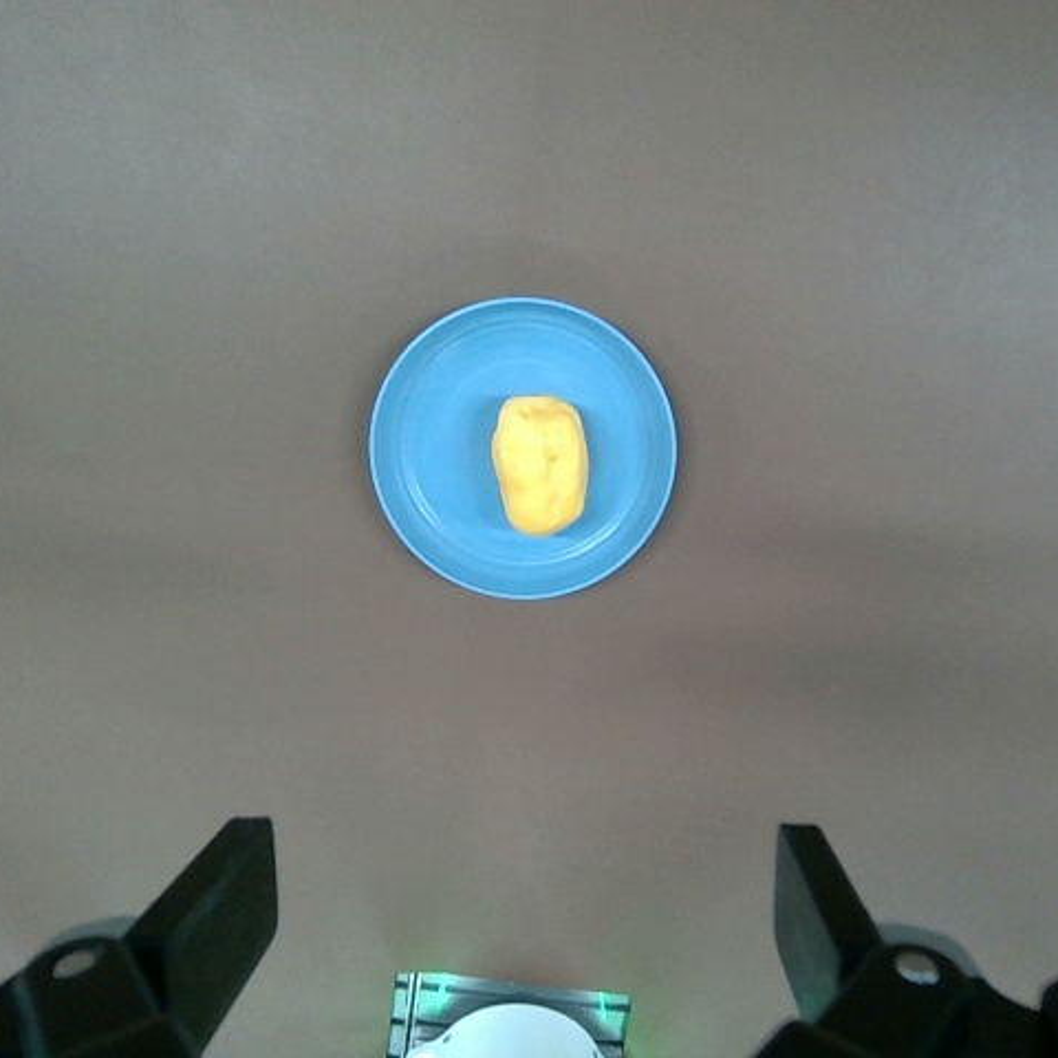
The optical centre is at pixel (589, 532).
position of the potato wrt camera, x right, y down, z forward, units cm? Answer: (-3.3, -5.3, 53.1)
